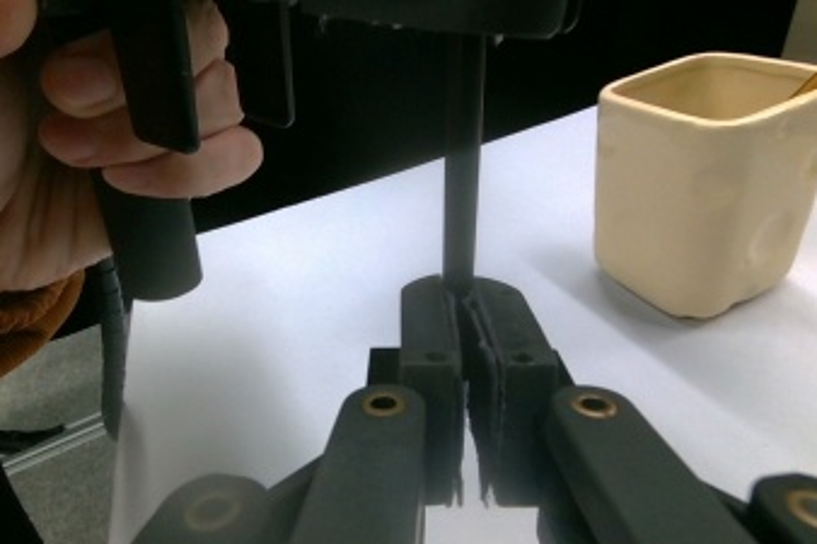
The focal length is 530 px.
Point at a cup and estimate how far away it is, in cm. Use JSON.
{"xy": [714, 146], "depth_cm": 21.3}
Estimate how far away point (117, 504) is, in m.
0.249
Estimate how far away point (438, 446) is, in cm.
8.0
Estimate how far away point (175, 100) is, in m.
0.100
